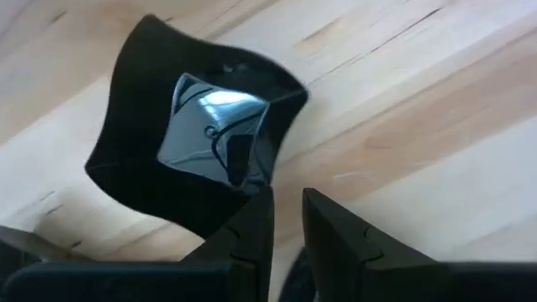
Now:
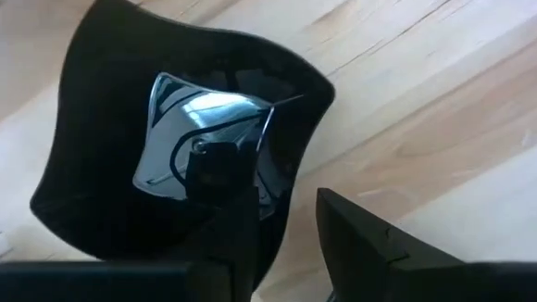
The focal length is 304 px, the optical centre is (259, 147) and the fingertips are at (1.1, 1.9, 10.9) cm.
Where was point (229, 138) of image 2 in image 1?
[236, 127]
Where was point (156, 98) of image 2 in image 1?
[178, 93]
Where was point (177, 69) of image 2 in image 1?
[195, 71]
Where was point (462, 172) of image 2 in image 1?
[414, 163]
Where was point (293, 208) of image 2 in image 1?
[277, 187]
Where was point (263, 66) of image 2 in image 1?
[258, 72]
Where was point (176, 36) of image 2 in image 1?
[194, 49]
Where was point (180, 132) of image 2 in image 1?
[196, 120]
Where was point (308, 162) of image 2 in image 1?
[293, 149]
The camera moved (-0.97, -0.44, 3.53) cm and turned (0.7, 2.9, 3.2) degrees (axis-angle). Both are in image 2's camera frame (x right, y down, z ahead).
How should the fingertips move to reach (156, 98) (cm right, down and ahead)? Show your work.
In image 1: (178, 93)
Lens distortion: small
Without the rotation = (178, 93) rotated by (-0.7, -2.9, -3.2) degrees = (159, 101)
Disparity in x = 159 - 156 = 3 px, too small to triangulate
Depth by eye ≈ 10.4 cm
Right of the camera = (x - centre x) × depth / focal length = (156 - 259) × 10.4 / 304 = -3.5 cm
Down from the camera = (y - centre y) × depth / focal length = (98 - 147) × 10.4 / 304 = -1.7 cm
From the fingertips = (right, down, depth) - fingertips = (-3.5, -1.7, 10.4) - (1.1, 1.9, 10.9) = (-4.6, -3.6, -0.5) cm
Between the fingers? no
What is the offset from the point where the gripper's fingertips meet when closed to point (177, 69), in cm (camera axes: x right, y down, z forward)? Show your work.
In image 1: (195, 71)
Lens distortion: small
Without the rotation = (195, 71) rotated by (-0.7, -2.9, -3.2) degrees = (175, 78)
Disparity in y = 78 - 69 = 9 px, too small to triangulate
Depth by eye ≈ 10.3 cm
Right of the camera = (x - centre x) × depth / focal length = (177 - 259) × 10.3 / 304 = -2.8 cm
Down from the camera = (y - centre y) × depth / focal length = (69 - 147) × 10.3 / 304 = -2.6 cm
From the fingertips = (right, down, depth) - fingertips = (-2.8, -2.6, 10.3) - (1.1, 1.9, 10.9) = (-3.9, -4.5, -0.6) cm
Between the fingers? no
